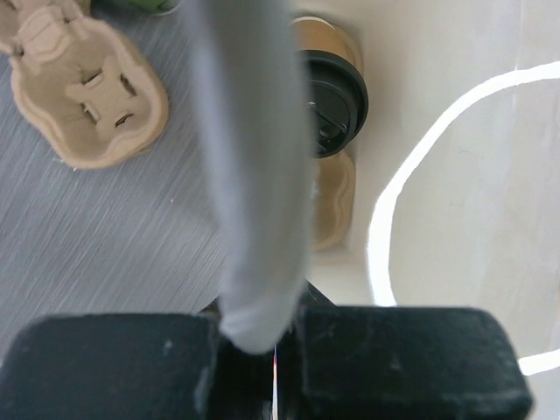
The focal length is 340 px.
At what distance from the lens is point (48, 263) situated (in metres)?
0.370

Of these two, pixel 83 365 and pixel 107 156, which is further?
pixel 107 156

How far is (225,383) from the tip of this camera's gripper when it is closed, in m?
0.108

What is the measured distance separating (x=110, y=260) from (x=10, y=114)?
173 millimetres

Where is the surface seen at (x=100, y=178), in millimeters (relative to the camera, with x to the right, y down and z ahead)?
(-187, -35, 354)

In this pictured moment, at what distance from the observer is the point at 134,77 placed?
0.901 ft

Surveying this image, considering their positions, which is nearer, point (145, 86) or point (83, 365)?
point (83, 365)

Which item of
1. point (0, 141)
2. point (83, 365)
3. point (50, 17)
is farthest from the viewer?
point (0, 141)

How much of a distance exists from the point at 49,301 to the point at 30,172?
14.4 centimetres

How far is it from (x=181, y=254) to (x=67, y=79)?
0.198 metres

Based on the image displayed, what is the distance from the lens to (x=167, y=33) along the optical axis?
0.328 meters

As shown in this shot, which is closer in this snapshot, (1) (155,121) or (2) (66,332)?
(2) (66,332)

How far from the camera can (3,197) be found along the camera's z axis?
350 mm

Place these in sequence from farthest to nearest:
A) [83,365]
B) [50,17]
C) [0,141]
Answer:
[0,141] → [50,17] → [83,365]

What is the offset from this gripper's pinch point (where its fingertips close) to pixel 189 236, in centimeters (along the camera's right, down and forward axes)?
(-9.7, 0.9, 22.7)

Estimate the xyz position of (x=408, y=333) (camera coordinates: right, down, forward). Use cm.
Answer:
(1.2, 1.2, 3.3)

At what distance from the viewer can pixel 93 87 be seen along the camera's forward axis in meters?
0.310

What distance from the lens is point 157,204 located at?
365mm

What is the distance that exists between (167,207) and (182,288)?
94 mm

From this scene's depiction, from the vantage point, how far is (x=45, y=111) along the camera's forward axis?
0.278m

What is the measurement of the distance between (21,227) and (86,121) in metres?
0.147

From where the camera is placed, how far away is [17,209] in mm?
354

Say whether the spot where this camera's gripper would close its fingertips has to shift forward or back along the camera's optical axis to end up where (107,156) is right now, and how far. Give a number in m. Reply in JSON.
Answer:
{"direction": "forward", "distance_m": 0.139}

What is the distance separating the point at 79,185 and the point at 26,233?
0.078 metres

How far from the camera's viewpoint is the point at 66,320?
0.034 m

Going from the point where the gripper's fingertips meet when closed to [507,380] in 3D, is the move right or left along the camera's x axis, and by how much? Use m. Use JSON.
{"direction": "right", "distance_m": 0.024}

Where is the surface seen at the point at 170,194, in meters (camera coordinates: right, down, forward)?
(-0.117, -0.018, 0.364)
